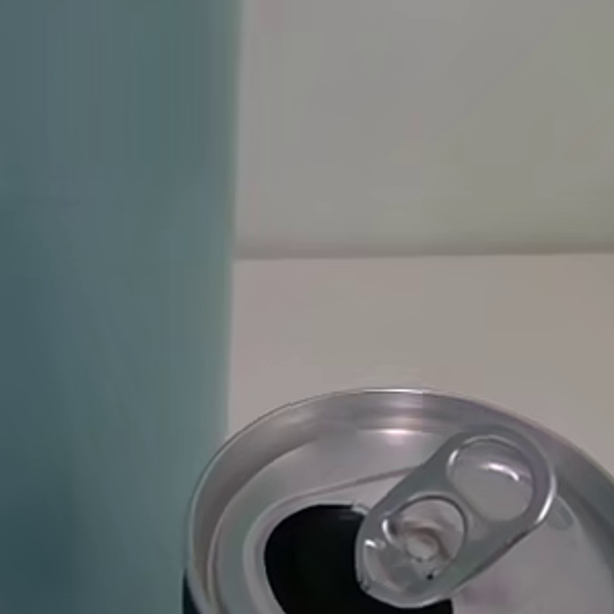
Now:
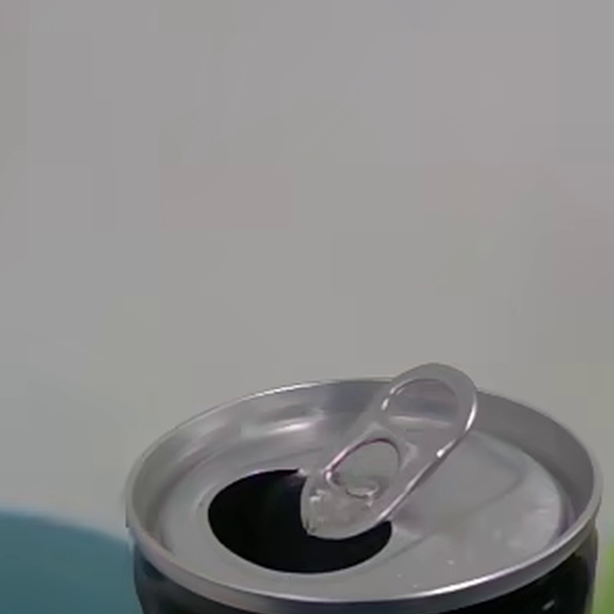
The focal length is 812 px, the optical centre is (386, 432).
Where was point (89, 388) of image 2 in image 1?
out of view
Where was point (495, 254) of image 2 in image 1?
out of view
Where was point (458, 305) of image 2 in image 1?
out of view
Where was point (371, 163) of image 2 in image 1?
out of view
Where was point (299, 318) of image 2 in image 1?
out of view
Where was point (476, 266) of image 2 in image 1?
out of view
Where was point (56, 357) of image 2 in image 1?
out of view
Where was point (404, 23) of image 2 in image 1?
out of view
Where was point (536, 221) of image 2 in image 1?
out of view
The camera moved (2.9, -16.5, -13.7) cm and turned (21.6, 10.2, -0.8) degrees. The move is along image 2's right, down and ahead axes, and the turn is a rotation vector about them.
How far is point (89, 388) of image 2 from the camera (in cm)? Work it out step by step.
In image 1: out of view, so can't triangulate
Depth ≈ 40.3 cm
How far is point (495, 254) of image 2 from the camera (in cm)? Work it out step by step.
In image 1: out of view, so can't triangulate
Depth ≈ 46.6 cm
